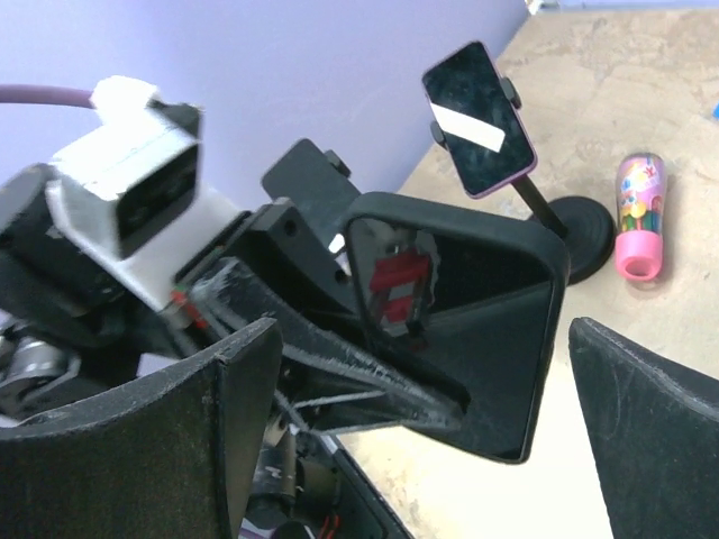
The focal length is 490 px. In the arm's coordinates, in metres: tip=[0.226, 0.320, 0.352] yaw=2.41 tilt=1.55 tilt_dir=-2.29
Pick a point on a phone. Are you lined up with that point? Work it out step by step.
Phone: at (485, 326)
Going straight down, the gripper lands at: (517, 397)
Error right in the image: about 0.007 m (as if seen from straight overhead; perspective puts the point's pixel left of the landing spot)
Error up in the image: about 0.012 m
Image right, in the arm's axes = (cos(yaw), sin(yaw)) = (cos(2.41), sin(2.41)) = (-0.744, 0.668)
Image up, in the arm's axes = (-sin(yaw), cos(yaw)) = (-0.668, -0.744)
Move = error right * image right + error up * image up = 0.007 * (-0.744, 0.668) + 0.012 * (-0.668, -0.744) = (-0.013, -0.004) m
Goal = tip + move = (0.226, 0.320) + (-0.013, -0.004) = (0.213, 0.316) m
Length of the move = sqrt((-0.013)^2 + (-0.004)^2) = 0.014 m
Lined up (within 0.02 m)? 0.014 < 0.02, so yes
